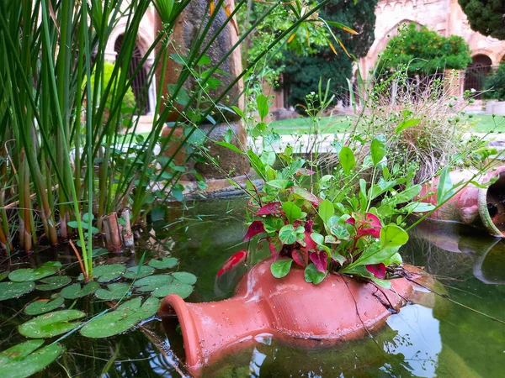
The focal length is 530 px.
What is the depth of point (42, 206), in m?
1.263
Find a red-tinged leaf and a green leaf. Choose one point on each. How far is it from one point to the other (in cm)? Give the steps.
Red-tinged leaf: pixel (305, 195), depth ≈ 95.1 cm
Green leaf: pixel (120, 318), depth ≈ 94.7 cm
Offset across the image ≈ 39.6 cm
Depth offset = 95.1 - 94.7 = 0.4 cm
Straight-line distance = √(offset across the image² + depth offset²) = √(39.6² + 0.4²) = 39.6 cm
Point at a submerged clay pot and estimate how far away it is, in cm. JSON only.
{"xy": [283, 312], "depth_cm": 91.5}
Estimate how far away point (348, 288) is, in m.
0.935
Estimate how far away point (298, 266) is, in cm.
95.2
